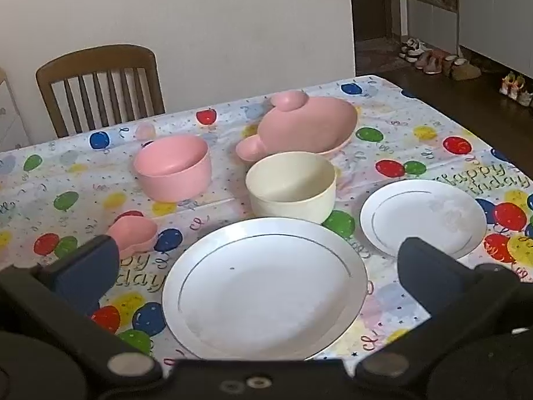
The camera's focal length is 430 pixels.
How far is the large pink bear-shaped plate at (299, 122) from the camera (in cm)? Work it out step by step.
Real size ≈ 16.6 cm
Edge pixels: (257, 128), (356, 116)
Size in the image = √((356 − 257)² + (128 − 116)²) = 100 px
Distance from the camera = focal length × real size ÷ size in the image = 430 × 16.6 ÷ 100 = 71.4 cm
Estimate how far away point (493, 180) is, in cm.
54.6
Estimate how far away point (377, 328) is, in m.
0.381
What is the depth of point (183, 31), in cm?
145.7
